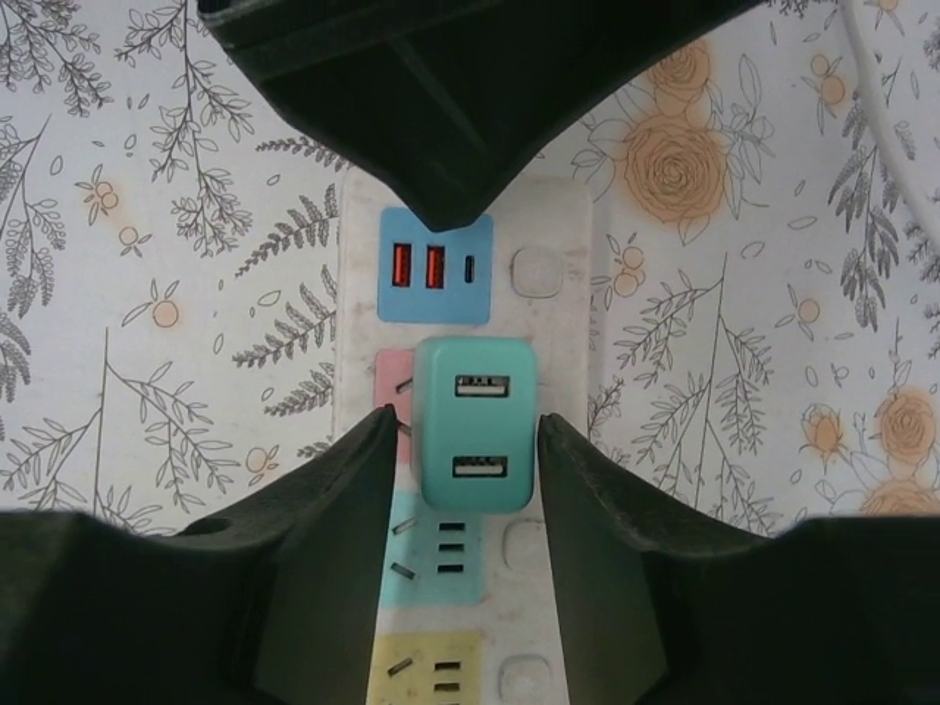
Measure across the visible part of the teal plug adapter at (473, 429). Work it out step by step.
Physical size: about 3.9 cm
Opposite edges: (470, 510), (477, 337)
Size in pixels = sqrt((477 - 470)^2 + (510 - 337)^2) = 173 px
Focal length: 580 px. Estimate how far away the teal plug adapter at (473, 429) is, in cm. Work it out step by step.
Depth = focal length * physical size / size in pixels = 580 * 3.9 / 173 = 13.1 cm
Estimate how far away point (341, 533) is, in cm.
8.1
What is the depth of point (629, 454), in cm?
21.4
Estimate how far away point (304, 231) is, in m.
0.197
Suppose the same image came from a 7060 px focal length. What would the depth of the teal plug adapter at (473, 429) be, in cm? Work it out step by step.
Depth = focal length * physical size / size in pixels = 7060 * 3.9 / 173 = 159.2 cm
